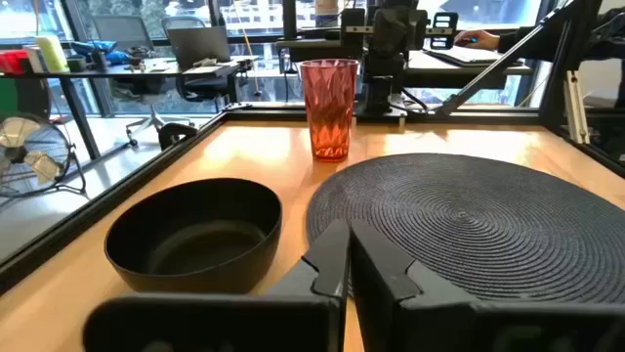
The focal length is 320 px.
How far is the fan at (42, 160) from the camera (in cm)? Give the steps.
Actual span ≈ 46.3 cm
Edge pixels: (42, 118), (42, 192)
Span in the image = 192 − 118 = 74 px
Distance from the camera = focal length × actual span / span in the image = 320 × 46.3 / 74 = 200.2 cm
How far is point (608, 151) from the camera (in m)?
0.645
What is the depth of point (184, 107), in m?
3.278
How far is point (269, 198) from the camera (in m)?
0.339
